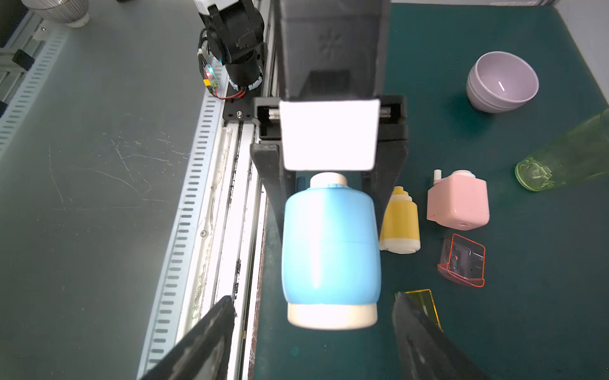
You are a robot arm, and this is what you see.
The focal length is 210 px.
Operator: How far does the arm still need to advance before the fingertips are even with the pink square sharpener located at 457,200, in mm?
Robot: Approximately 206 mm
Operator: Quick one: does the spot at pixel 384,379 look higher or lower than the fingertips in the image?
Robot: Lower
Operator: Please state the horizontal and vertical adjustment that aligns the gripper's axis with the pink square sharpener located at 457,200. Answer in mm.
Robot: Right: 208 mm / down: 67 mm
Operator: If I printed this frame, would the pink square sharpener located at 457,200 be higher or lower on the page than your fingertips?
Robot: Higher
